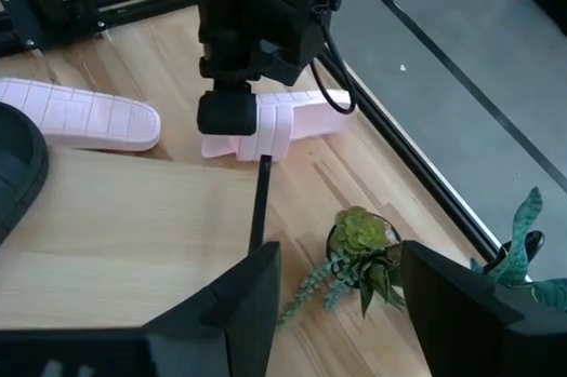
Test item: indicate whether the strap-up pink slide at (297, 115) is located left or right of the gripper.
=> Left
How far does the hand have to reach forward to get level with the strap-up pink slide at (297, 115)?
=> 446 mm
